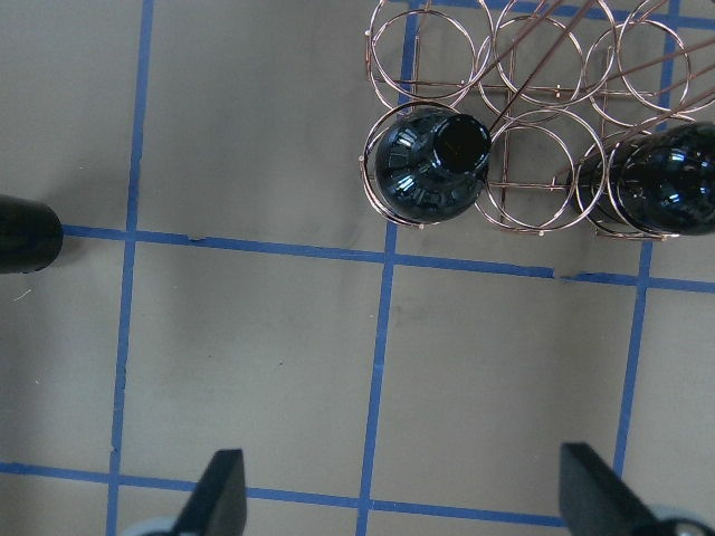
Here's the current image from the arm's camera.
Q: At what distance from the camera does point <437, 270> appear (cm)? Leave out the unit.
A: 48.4
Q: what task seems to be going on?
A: probably putting bottles in a wire rack
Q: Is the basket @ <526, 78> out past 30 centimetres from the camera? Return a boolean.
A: True
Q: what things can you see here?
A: a copper-coloured wire rack holding dark bottles, another dark cylindrical object at the left edge, and the gripper's fingers at the bottom.
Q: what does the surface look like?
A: it's a plain grey surface marked with a grid of blue lines.
